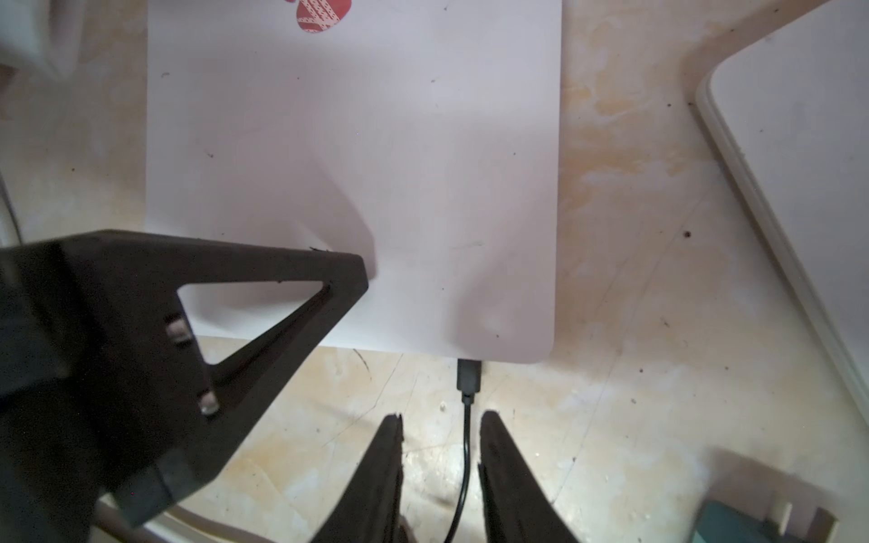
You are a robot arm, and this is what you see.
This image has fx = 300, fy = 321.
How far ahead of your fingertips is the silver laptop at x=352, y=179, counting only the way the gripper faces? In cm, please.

7.9 centimetres

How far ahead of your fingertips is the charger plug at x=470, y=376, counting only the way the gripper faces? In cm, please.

3.7 centimetres

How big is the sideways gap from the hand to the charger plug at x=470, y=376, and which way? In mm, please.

right 14 millimetres

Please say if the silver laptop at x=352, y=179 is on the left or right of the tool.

left

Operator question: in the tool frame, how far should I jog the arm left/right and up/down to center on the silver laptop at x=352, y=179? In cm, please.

left 4.0 centimetres and up 5.9 centimetres

